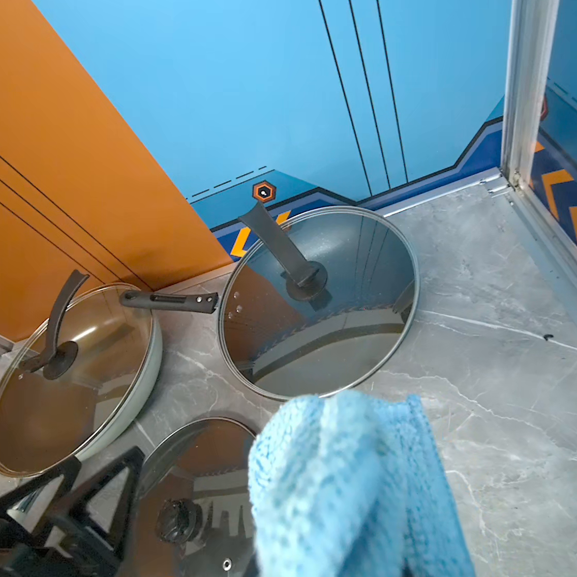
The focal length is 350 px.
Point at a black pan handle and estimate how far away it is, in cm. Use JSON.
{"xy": [199, 302], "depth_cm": 56.8}
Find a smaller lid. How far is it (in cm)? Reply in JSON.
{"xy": [47, 416], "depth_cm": 60.5}
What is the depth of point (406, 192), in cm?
68.9
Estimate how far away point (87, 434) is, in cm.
59.3
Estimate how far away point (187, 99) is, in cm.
51.4
